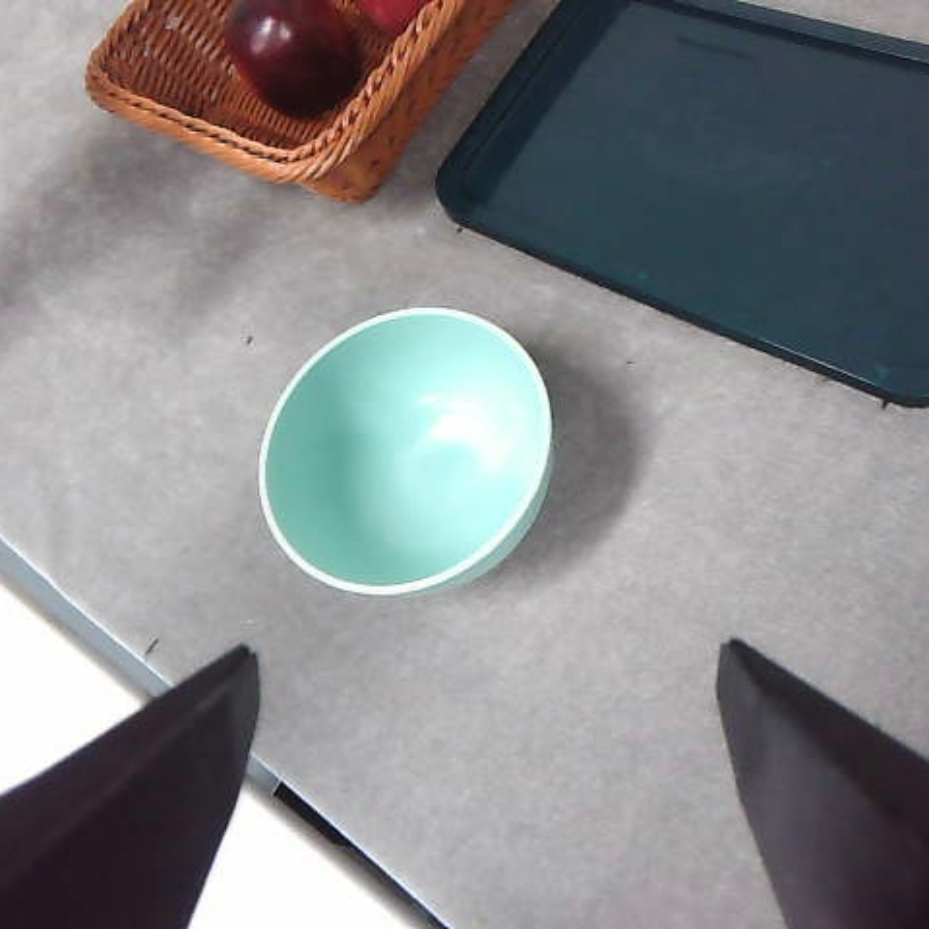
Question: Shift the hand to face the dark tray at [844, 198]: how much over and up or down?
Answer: right: 15.4 cm, up: 4.1 cm

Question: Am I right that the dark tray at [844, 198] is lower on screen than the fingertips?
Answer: no

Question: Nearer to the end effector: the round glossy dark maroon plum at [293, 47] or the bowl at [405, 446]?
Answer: the bowl

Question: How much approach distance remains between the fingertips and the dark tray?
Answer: 29.0 cm

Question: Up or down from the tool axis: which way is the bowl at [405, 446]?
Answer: down

